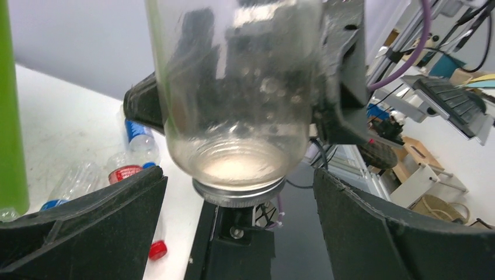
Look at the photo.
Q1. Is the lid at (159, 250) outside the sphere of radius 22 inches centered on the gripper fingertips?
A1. no

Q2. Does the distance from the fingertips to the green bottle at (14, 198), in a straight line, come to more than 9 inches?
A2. yes

